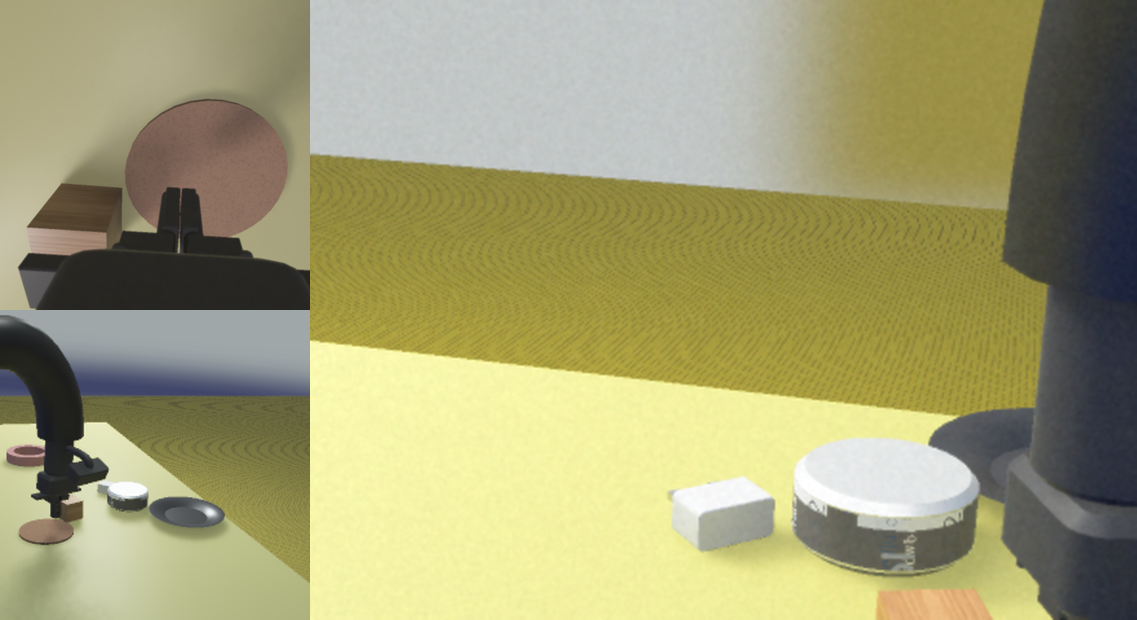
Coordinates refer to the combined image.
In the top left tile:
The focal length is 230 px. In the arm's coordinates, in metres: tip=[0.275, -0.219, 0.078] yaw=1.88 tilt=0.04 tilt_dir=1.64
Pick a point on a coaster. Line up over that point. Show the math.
Coaster: at (210, 164)
Spot straight below the gripper: (179, 174)
Error right in the picture ~ 0.017 m
Error up in the picture ~ 0.008 m
Picture right, in the arm's axes = (cos(yaw), sin(yaw)) = (cos(1.88), sin(1.88)) = (-0.304, 0.953)
Picture up, in the arm's axes = (-sin(yaw), cos(yaw)) = (-0.953, -0.304)
Move = error right * picture right + error up * picture up = 0.017 * (-0.304, 0.953) + 0.008 * (-0.953, -0.304) = (-0.013, 0.014) m
New position = tip + move = (0.275, -0.219) + (-0.013, 0.014) = (0.262, -0.205) m
Distance to move = sqrt((-0.013)**2 + 0.014**2) = 0.019 m
Already lined up (within 0.02 m)? 0.019 < 0.02, so yes
